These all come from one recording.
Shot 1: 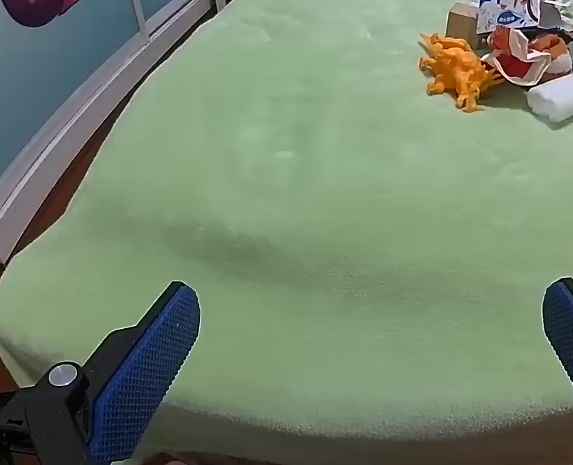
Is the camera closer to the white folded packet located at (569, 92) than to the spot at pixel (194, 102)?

Yes.

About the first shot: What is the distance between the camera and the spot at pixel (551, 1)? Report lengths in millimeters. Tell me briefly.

Estimated at 285 mm.

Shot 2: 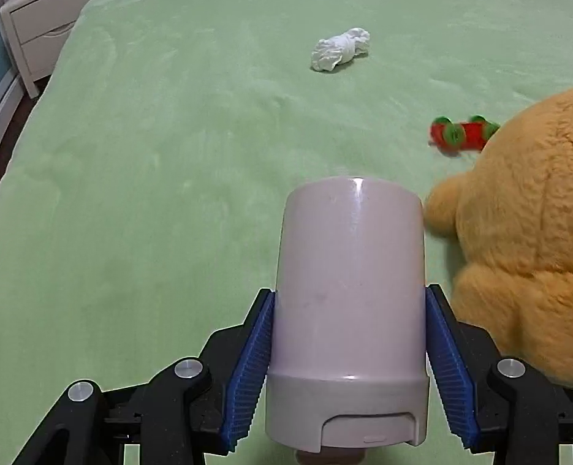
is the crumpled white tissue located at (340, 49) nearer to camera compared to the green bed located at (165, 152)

No.

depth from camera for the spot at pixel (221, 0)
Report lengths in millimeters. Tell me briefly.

About 598 mm.

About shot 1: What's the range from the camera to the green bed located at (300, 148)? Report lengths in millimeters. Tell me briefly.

Around 276 mm.

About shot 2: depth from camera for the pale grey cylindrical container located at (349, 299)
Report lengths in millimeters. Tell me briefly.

It's 95 mm away.

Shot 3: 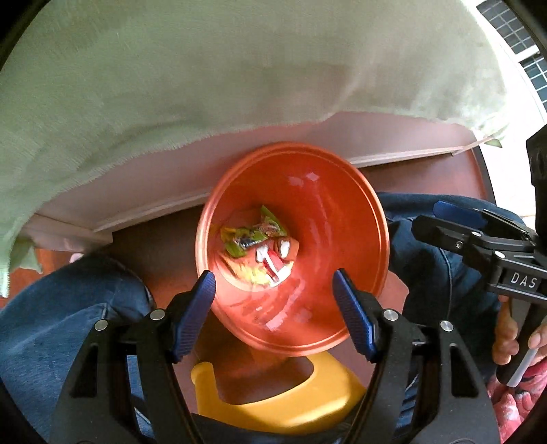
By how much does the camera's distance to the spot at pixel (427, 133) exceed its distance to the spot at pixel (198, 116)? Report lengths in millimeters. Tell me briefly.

Around 230 mm, I think.

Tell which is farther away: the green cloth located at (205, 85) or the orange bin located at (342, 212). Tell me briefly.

Probably the orange bin.

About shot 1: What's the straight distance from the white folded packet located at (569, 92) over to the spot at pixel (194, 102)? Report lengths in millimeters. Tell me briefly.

Best guess: 293 mm.

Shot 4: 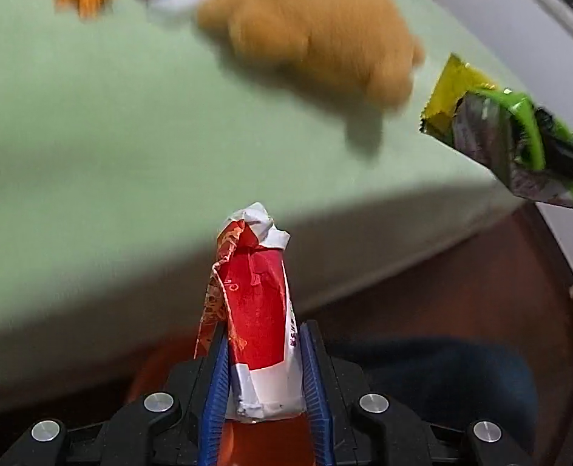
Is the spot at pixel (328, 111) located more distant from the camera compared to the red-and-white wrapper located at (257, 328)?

Yes.

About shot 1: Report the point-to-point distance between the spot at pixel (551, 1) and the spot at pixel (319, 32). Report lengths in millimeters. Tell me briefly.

~230 mm

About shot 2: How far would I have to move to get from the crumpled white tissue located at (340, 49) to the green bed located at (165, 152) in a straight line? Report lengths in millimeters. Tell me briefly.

It's about 225 mm.

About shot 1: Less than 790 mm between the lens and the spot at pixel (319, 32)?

Yes.

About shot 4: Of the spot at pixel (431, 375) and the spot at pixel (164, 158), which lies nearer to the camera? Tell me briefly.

The spot at pixel (164, 158) is nearer the lens.

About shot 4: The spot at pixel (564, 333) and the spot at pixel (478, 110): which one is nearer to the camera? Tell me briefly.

The spot at pixel (478, 110), by the look of it.

